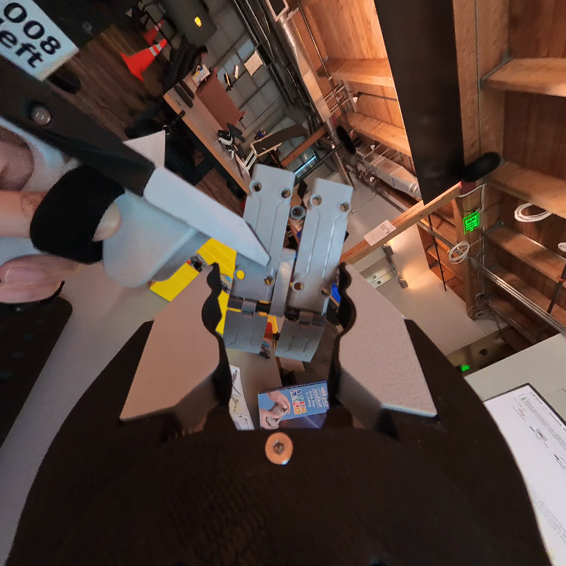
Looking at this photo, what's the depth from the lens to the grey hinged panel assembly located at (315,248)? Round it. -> About 13 centimeters.
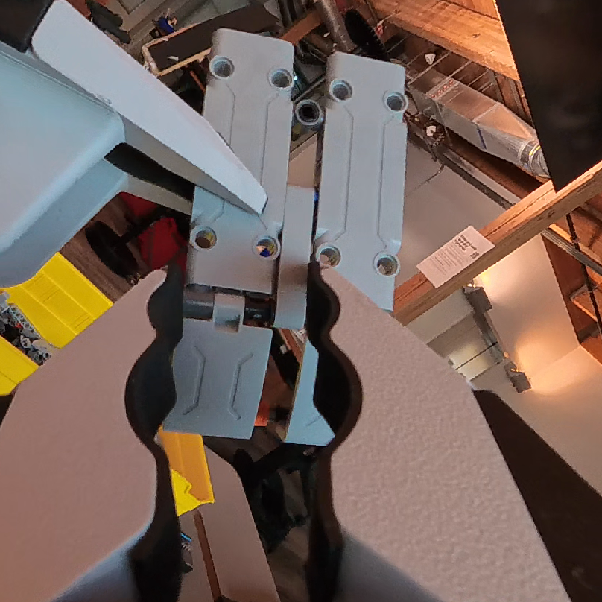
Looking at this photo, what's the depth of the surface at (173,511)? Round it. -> About 8 centimeters.
